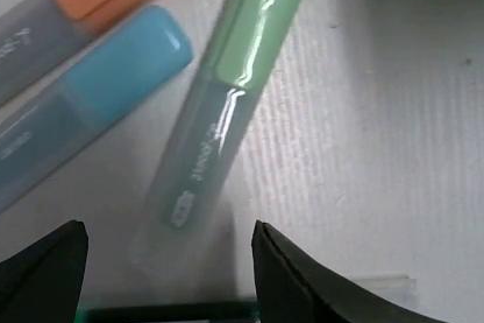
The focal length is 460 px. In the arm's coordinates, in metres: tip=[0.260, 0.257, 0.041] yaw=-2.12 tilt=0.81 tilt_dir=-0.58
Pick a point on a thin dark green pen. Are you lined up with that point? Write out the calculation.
Thin dark green pen: at (164, 313)
Going straight down, the gripper lands at: (168, 222)
Gap right in the image ≈ -0.002 m
Gap up in the image ≈ -0.037 m
Image right, in the arm's axes = (cos(yaw), sin(yaw)) = (cos(-2.12), sin(-2.12)) = (-0.522, -0.853)
Image up, in the arm's axes = (-sin(yaw), cos(yaw)) = (0.853, -0.522)
Move = gap right × image right + gap up × image up = -0.002 × (-0.522, -0.853) + (-0.037) × (0.853, -0.522) = (-0.031, 0.021) m
New position = tip + move = (0.260, 0.257) + (-0.031, 0.021) = (0.229, 0.278) m
Distance to move = √((-0.031)² + 0.021²) = 0.037 m
Lined up (within 0.02 m)? 0.037 ≥ 0.02, so no
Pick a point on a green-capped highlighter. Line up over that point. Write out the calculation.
Green-capped highlighter: at (216, 118)
Going straight down, the gripper lands at: (168, 222)
Gap right in the image ≈ 0.016 m
Gap up in the image ≈ 0.039 m
Image right, in the arm's axes = (cos(yaw), sin(yaw)) = (cos(-2.12), sin(-2.12)) = (-0.522, -0.853)
Image up, in the arm's axes = (-sin(yaw), cos(yaw)) = (0.853, -0.522)
Move = gap right × image right + gap up × image up = 0.016 × (-0.522, -0.853) + 0.039 × (0.853, -0.522) = (0.025, -0.034) m
New position = tip + move = (0.260, 0.257) + (0.025, -0.034) = (0.285, 0.223) m
Distance to move = √(0.025² + (-0.034)²) = 0.042 m
Lined up to begin with (within 0.02 m)? 0.042 ≥ 0.02, so no
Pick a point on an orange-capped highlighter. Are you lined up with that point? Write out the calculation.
Orange-capped highlighter: at (49, 25)
Going straight down, the gripper lands at: (168, 222)
Gap right in the image ≈ -0.041 m
Gap up in the image ≈ 0.070 m
Image right, in the arm's axes = (cos(yaw), sin(yaw)) = (cos(-2.12), sin(-2.12)) = (-0.522, -0.853)
Image up, in the arm's axes = (-sin(yaw), cos(yaw)) = (0.853, -0.522)
Move = gap right × image right + gap up × image up = -0.041 × (-0.522, -0.853) + 0.070 × (0.853, -0.522) = (0.081, -0.002) m
New position = tip + move = (0.260, 0.257) + (0.081, -0.002) = (0.341, 0.255) m
Distance to move = √(0.081² + (-0.002)²) = 0.081 m
Lined up (within 0.02 m)? 0.081 ≥ 0.02, so no
